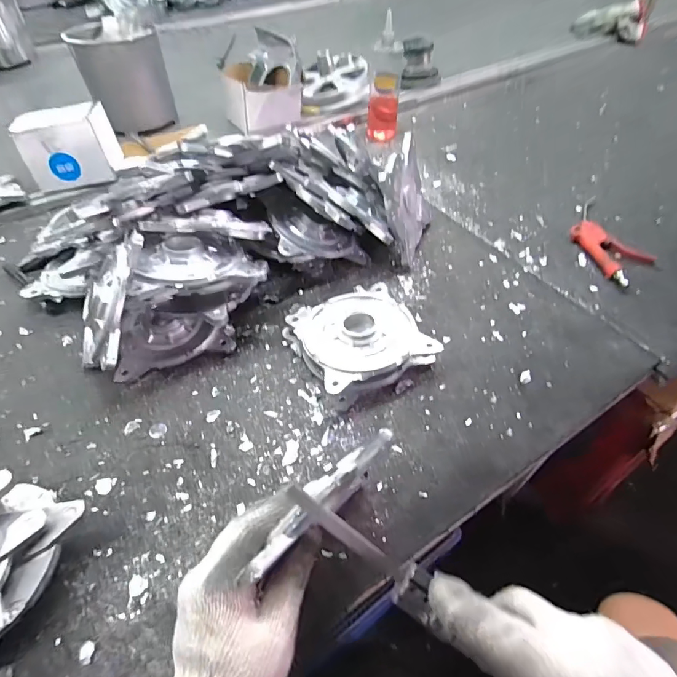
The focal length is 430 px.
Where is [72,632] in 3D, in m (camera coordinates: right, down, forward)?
(-0.223, 0.247, 0.348)

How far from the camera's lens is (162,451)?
1.510 feet

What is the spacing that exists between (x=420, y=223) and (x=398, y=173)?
106mm

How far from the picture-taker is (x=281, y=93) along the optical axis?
33.15 inches

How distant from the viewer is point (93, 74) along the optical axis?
0.840m

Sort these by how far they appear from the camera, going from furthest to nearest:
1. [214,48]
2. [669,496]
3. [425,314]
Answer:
[214,48] > [669,496] > [425,314]

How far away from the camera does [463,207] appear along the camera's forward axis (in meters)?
0.758

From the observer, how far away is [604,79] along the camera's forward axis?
1.051 metres

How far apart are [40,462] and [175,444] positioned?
138 millimetres

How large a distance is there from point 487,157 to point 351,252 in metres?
0.416

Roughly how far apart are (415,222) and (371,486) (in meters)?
0.413

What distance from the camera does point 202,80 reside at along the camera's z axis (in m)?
1.330

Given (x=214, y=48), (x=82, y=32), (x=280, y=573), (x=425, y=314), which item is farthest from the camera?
(x=214, y=48)

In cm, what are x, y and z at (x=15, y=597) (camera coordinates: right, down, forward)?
(-26.2, 21.1, 33.8)

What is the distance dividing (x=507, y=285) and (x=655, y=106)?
0.652 m

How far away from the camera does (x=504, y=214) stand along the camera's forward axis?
0.743 metres

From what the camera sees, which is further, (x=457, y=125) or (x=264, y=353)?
(x=457, y=125)

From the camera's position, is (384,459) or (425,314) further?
(425,314)

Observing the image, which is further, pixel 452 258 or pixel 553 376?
pixel 452 258

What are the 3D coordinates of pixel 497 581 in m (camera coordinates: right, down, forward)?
(0.370, 0.565, 0.963)

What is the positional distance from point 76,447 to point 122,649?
8.37 inches

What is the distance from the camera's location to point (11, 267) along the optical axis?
64.1 cm

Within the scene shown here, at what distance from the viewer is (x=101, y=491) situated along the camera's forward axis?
1.407 feet
